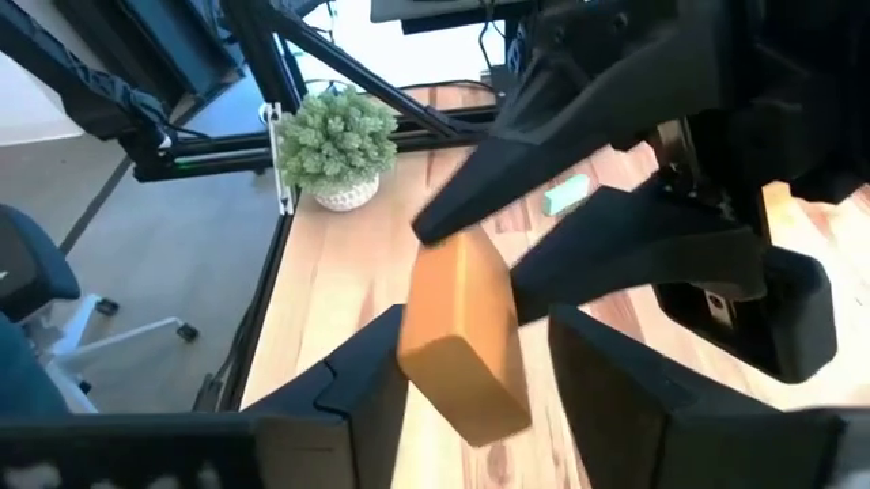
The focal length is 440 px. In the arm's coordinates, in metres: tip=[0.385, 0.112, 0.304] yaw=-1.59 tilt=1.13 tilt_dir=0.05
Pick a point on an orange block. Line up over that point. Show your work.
Orange block: at (462, 341)
Spot straight below the gripper: (485, 321)
Gap right in the picture ≈ -0.004 m
Gap up in the picture ≈ -0.020 m
Picture right, in the arm's axes = (cos(yaw), sin(yaw)) = (cos(-1.59), sin(-1.59)) = (-0.019, -1.000)
Picture up, in the arm's axes = (-sin(yaw), cos(yaw)) = (1.000, -0.019)
Move = gap right * picture right + gap up * picture up = -0.004 * (-0.019, -1.000) + (-0.020) * (1.000, -0.019) = (-0.020, 0.004) m
Goal = tip + move = (0.385, 0.112) + (-0.020, 0.004) = (0.365, 0.116) m
Distance to move = sqrt((-0.020)^2 + 0.004^2) = 0.02040 m
Already lined up (within 0.02 m)? 0.02040 >= 0.02, so no
